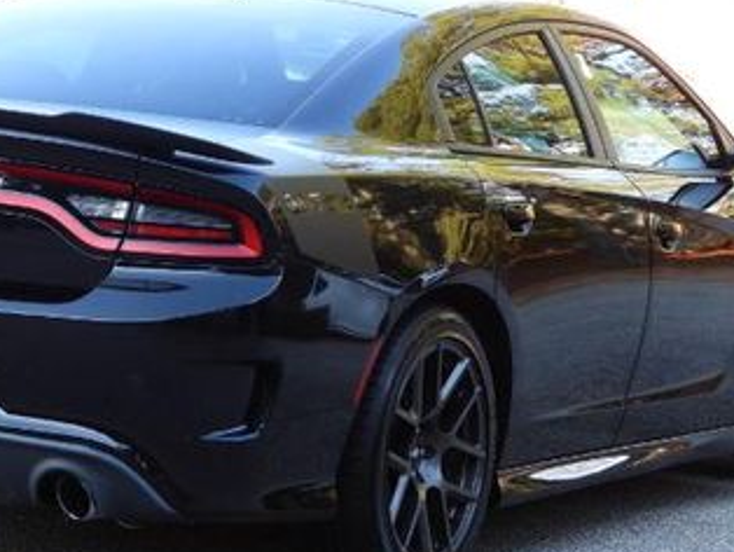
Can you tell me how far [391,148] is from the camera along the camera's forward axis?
640 centimetres

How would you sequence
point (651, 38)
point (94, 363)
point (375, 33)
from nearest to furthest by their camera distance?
1. point (94, 363)
2. point (375, 33)
3. point (651, 38)

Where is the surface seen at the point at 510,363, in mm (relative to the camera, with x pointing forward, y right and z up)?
(6688, 351, -214)

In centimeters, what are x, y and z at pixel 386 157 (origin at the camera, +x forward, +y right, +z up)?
(632, 5, 27)

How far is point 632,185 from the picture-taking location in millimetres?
7319

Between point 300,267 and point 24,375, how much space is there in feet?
2.07

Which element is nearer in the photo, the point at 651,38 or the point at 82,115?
the point at 82,115

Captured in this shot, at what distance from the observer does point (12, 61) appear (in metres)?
6.79

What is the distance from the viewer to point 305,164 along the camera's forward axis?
19.7 feet

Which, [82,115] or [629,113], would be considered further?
[629,113]

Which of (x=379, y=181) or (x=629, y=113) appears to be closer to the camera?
(x=379, y=181)

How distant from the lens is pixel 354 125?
6.40m

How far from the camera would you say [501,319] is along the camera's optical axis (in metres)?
6.60

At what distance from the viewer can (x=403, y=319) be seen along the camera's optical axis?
6.22 metres

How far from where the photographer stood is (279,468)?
5.89 meters

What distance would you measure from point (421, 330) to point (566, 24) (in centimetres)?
153

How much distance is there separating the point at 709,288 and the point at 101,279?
2.38 metres

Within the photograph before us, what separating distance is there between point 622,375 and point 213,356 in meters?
1.79

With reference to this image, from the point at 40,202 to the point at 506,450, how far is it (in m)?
1.54

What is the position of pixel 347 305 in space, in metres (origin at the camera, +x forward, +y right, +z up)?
(5.96, -0.04, -0.06)

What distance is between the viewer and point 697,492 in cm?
829

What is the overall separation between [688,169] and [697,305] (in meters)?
0.42

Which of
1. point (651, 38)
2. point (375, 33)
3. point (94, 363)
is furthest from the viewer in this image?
point (651, 38)
